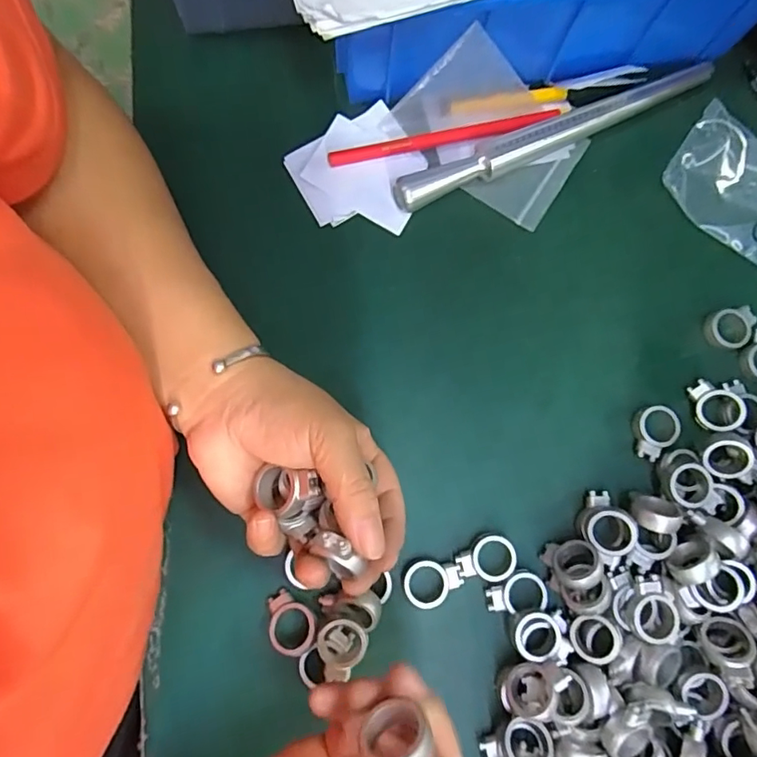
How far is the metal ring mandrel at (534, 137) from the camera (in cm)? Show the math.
Endpoints: (395, 199), (714, 67)
True span ≈ 22.7 cm
Span in the image = √((714 − 395)² + (199 − 67)²) = 345 px
Focal length ≈ 520 px
Distance from the camera = focal length × true span ÷ span in the image = 520 × 22.7 ÷ 345 = 34.2 cm
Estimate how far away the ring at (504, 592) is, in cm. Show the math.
Endpoints: (484, 592), (548, 592)
True span ≈ 3.6 cm
Span in the image = 548 − 484 = 64 px
Distance from the camera = focal length × true span ÷ span in the image = 520 × 3.6 ÷ 64 = 29.2 cm
